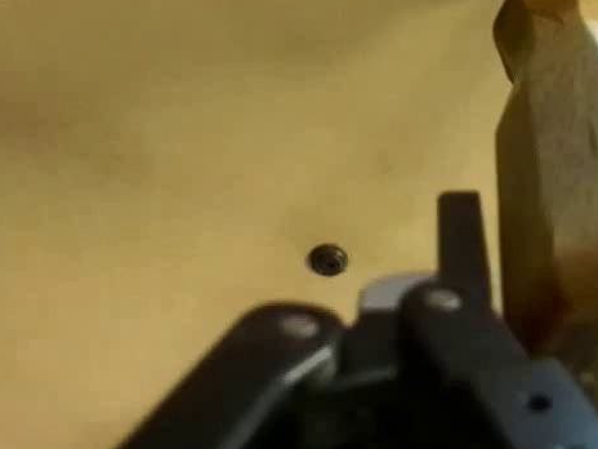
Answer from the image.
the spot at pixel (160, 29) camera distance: 0.302 m.
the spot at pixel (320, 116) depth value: 0.310 m.
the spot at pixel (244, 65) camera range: 0.304 m.
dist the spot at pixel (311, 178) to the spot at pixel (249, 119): 0.030 m.
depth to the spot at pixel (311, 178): 0.325 m.
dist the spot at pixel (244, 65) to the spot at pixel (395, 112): 0.051 m.
